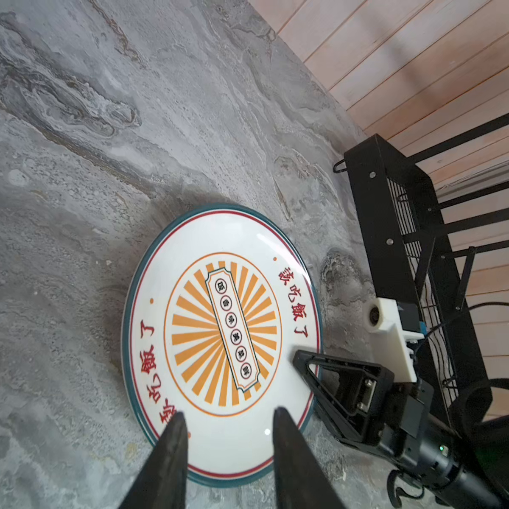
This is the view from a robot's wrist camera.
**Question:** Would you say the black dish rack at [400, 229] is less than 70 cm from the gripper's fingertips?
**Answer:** yes

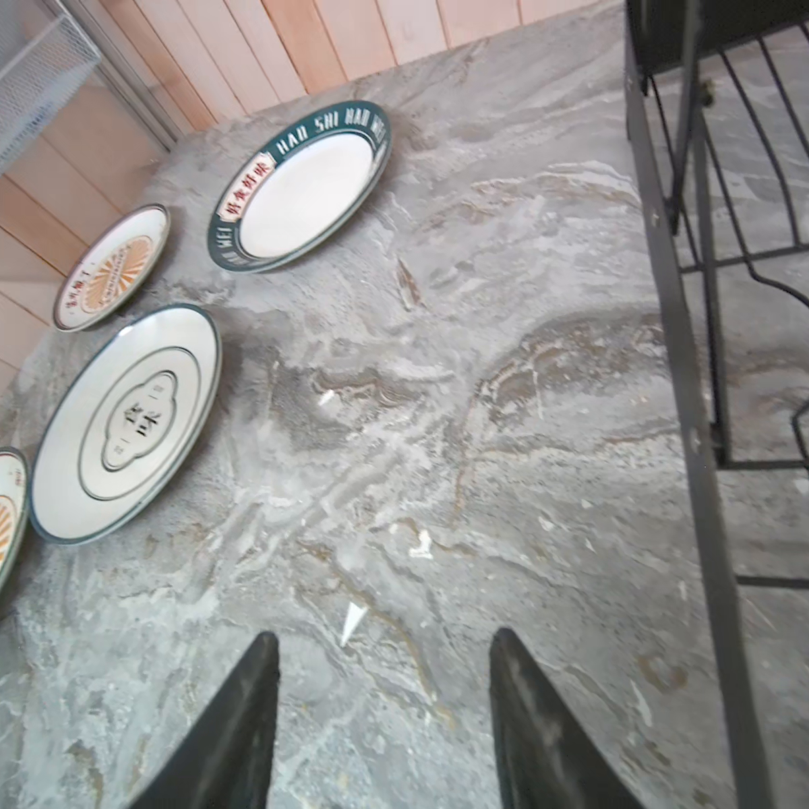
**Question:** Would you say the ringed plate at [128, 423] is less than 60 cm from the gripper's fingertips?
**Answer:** yes

